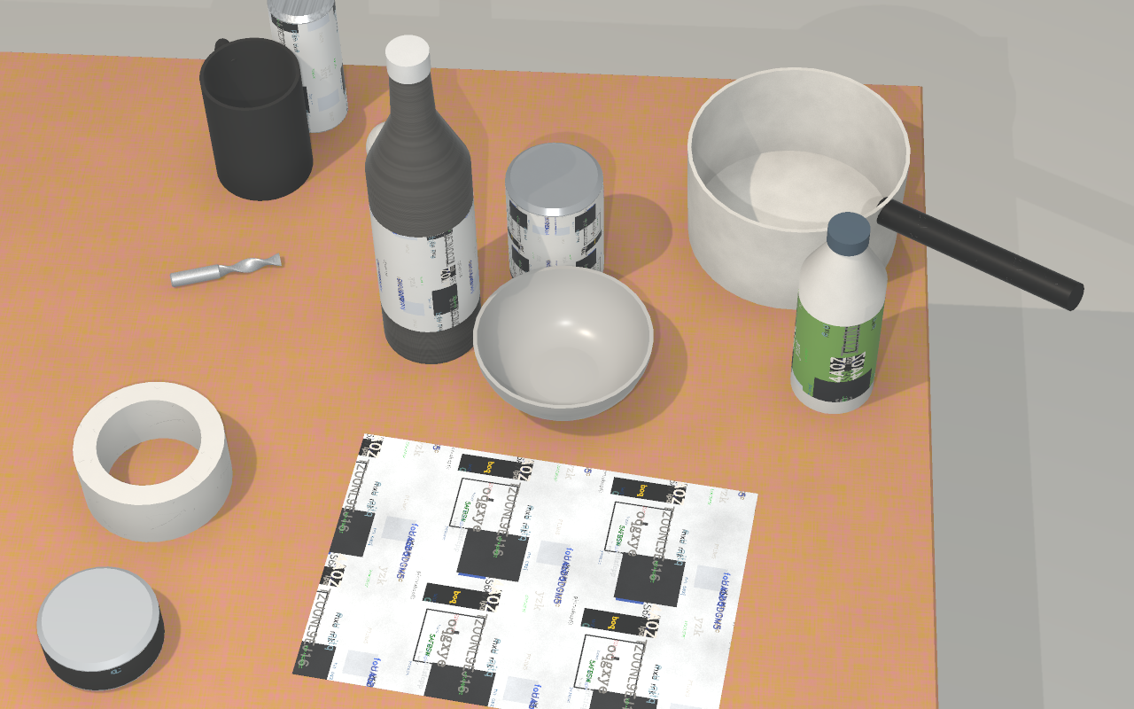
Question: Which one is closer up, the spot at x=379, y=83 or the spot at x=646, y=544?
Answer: spot at x=646, y=544

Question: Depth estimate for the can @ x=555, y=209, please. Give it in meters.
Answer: 1.87

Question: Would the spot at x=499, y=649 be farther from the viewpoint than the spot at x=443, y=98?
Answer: No.

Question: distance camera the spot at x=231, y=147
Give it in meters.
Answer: 1.98

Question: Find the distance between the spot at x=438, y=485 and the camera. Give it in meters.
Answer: 1.85

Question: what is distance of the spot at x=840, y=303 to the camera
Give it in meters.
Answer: 1.79

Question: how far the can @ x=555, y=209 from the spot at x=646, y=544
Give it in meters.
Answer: 0.26

